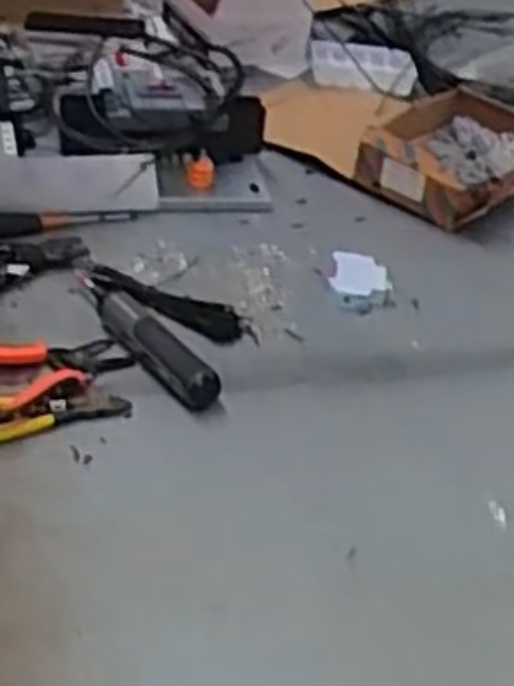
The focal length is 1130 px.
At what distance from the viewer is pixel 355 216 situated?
4.002ft

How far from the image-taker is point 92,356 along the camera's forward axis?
3.185 ft

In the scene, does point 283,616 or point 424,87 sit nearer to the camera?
point 283,616

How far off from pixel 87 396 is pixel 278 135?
0.50 metres

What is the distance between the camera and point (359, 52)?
1489 millimetres

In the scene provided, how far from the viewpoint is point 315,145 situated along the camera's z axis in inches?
50.89

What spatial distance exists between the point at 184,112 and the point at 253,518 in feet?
1.71

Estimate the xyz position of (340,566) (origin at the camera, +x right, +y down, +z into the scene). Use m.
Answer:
(0.061, 0.162, 0.809)

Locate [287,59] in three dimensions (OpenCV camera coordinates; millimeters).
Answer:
(37, -343, 1438)

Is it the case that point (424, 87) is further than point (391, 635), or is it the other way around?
point (424, 87)

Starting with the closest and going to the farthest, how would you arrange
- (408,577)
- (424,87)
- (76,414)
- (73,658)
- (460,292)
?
(73,658), (408,577), (76,414), (460,292), (424,87)

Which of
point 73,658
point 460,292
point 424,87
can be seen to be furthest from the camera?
point 424,87

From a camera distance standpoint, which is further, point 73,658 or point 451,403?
point 451,403

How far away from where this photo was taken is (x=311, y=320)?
1053 millimetres

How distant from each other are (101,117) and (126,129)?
31 millimetres

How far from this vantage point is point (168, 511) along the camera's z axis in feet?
2.75

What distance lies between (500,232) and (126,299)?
432 millimetres

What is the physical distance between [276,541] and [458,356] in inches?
11.99

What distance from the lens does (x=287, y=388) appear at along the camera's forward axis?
0.97m

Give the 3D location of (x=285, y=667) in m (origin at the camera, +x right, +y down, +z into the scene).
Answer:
(0.019, 0.216, 0.735)

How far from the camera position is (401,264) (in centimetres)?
113.8

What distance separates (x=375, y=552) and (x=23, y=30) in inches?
35.61

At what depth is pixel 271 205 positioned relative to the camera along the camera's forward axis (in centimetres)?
120.4
